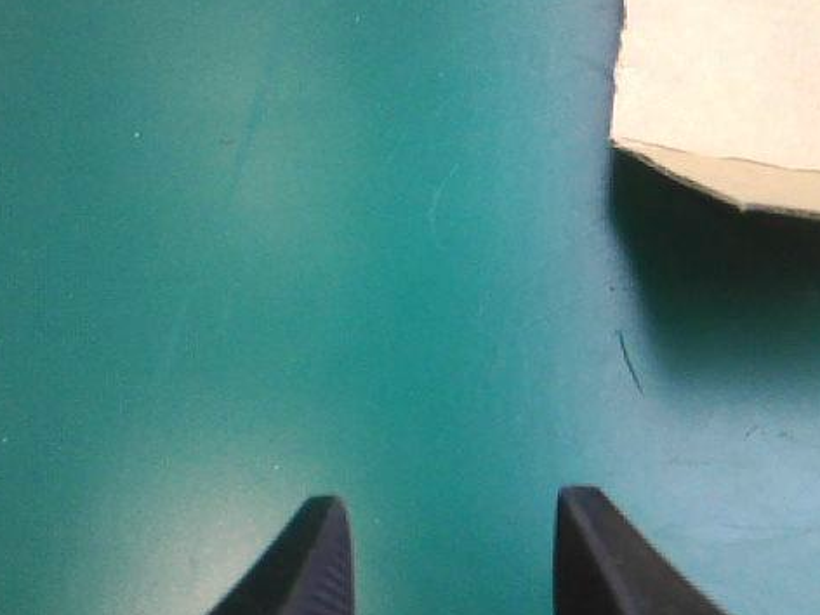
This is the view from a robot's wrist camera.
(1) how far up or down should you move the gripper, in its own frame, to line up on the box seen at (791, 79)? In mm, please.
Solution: up: 50
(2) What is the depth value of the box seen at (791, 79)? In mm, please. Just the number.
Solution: 261
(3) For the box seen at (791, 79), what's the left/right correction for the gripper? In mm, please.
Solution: right: 105
